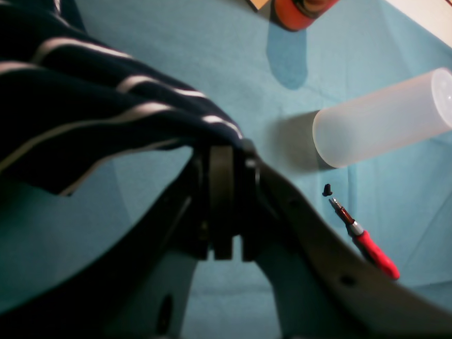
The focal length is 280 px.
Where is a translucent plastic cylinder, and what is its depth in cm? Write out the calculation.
Location: (387, 117)
Edges: (379, 90), (399, 148)
Span in the image = sqrt((399 - 379)**2 + (148 - 90)**2) = 61 px
True span ~ 6.4 cm
Depth = focal length * true span / span in the image = 280 * 6.4 / 61 = 29.4 cm
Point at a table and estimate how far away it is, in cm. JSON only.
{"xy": [418, 206], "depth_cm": 47.1}
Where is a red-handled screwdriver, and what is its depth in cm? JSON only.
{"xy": [368, 243], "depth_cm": 37.0}
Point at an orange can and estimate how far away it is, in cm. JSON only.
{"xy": [304, 3], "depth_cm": 32.7}
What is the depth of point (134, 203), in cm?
23.6
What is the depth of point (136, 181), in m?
0.239
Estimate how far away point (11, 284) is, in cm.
18.6
